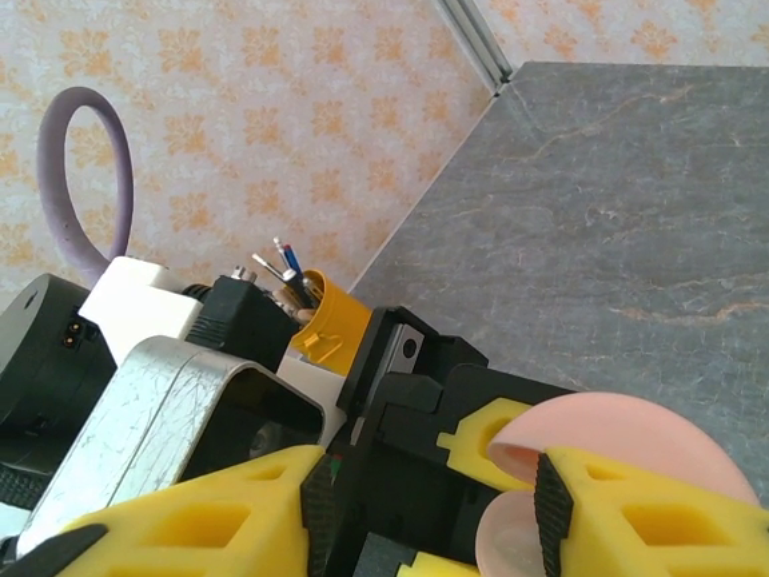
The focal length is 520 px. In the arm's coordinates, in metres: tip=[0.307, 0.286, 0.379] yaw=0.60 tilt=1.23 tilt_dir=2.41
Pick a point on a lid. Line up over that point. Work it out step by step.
Lid: at (628, 438)
Spot straight below the gripper: (501, 505)
Offset right in the image ≈ 0.033 m
Offset up in the image ≈ 0.002 m
Image right, in the arm's axes = (cos(yaw), sin(yaw)) = (cos(0.60), sin(0.60)) = (0.825, 0.565)
Image up, in the arm's axes = (-sin(yaw), cos(yaw)) = (-0.565, 0.825)
Move = offset right × image right + offset up × image up = 0.033 × (0.825, 0.565) + 0.002 × (-0.565, 0.825) = (0.026, 0.020) m
Target = tip + move = (0.307, 0.286) + (0.026, 0.020) = (0.333, 0.306) m
Distance to move = √(0.026² + 0.020²) = 0.033 m
Lined up already (within 0.02 m)? 0.033 ≥ 0.02, so no
